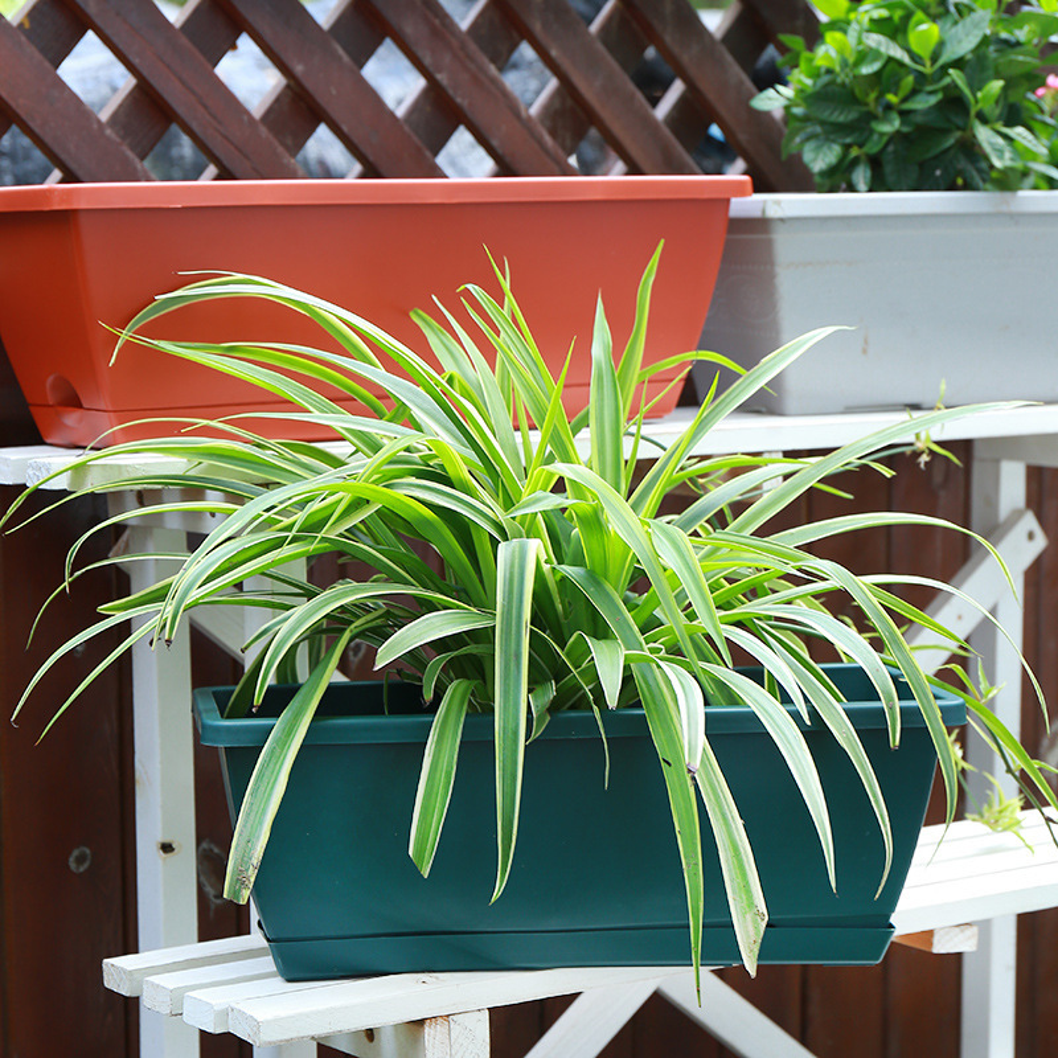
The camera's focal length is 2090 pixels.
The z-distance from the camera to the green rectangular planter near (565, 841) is 116.0 cm.
